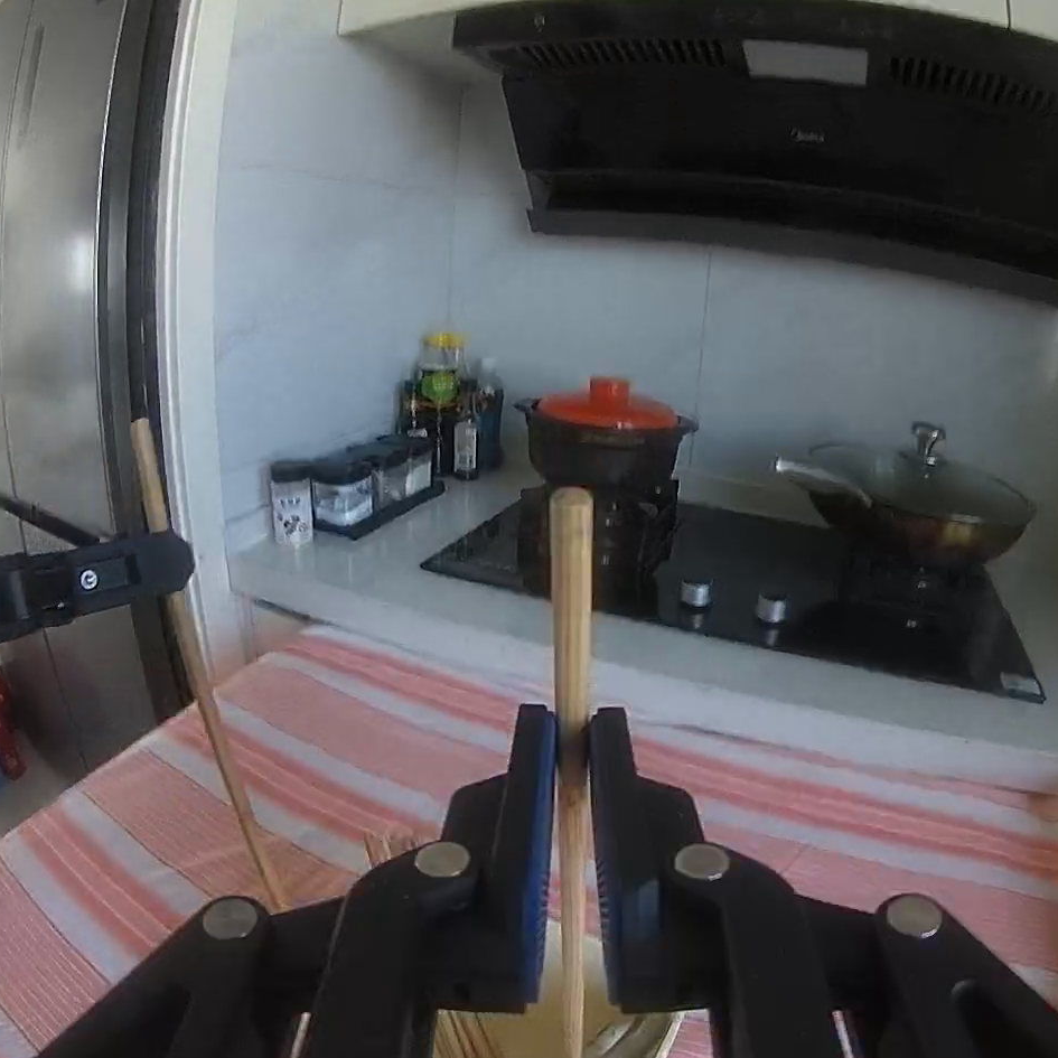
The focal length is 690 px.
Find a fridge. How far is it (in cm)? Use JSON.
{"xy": [53, 113], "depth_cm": 67.5}
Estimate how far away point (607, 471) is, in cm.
88.2
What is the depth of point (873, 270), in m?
0.957
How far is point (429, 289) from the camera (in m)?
1.154
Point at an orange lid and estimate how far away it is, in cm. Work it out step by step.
Position in the image: (607, 406)
Endpoints: (549, 395), (674, 411)
Apparent span = sqrt((674 - 549)^2 + (411 - 395)^2) = 126 px
Physical span: about 17.1 cm
Distance = focal length * physical span / apparent span = 690 * 17.1 / 126 = 93.6 cm
